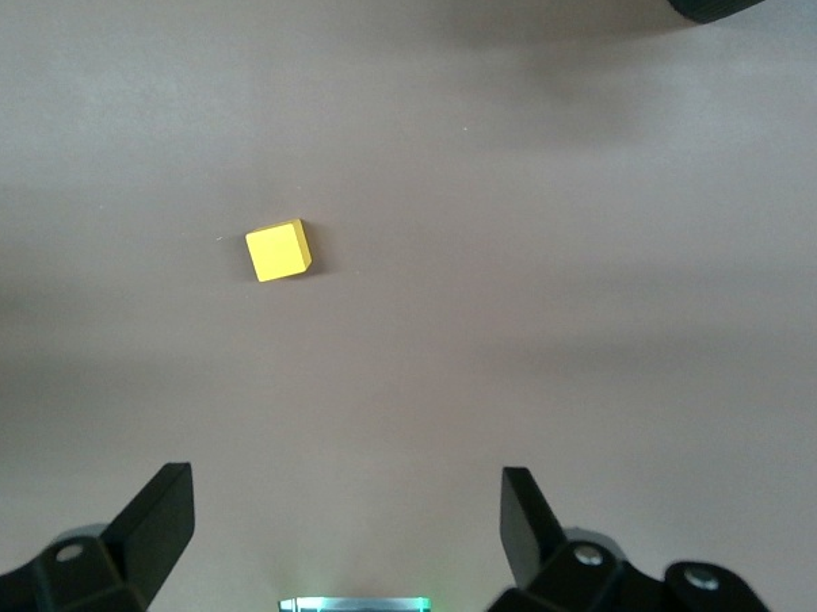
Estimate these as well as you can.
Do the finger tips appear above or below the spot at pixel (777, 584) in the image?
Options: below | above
above
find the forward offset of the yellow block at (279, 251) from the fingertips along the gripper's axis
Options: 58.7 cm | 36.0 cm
36.0 cm
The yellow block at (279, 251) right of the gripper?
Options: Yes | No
No
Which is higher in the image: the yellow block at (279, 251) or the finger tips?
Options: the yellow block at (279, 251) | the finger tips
the yellow block at (279, 251)
